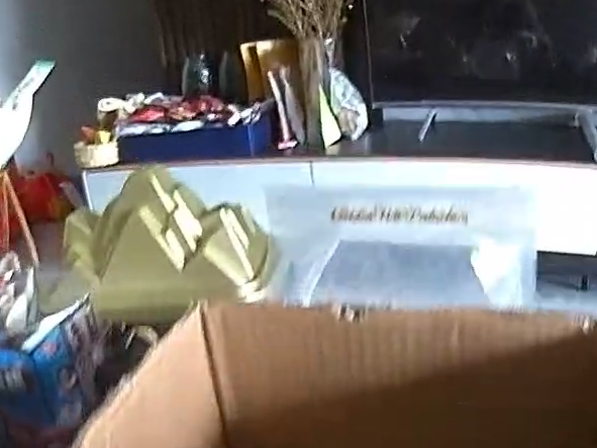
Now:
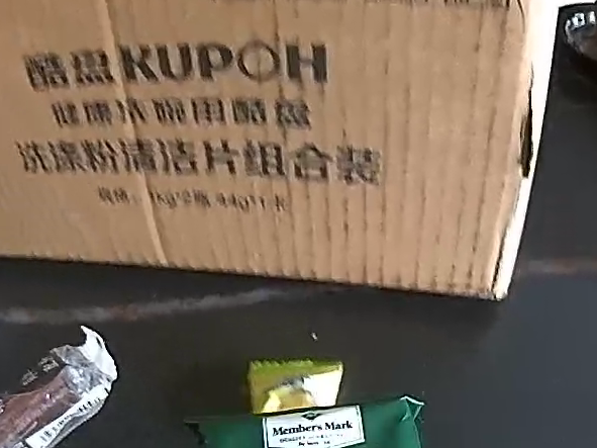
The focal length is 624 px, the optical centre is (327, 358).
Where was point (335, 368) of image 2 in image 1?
out of view
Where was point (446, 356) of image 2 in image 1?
out of view
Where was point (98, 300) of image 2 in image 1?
out of view
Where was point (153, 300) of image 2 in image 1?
out of view
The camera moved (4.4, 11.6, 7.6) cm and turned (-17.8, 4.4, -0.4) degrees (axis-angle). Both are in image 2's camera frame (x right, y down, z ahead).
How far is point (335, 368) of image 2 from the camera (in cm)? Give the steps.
Same point in image 1: out of view, so can't triangulate
Depth by eye: about 20.3 cm
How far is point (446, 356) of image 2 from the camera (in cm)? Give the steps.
Same point in image 1: out of view, so can't triangulate
Depth by eye: about 20.9 cm
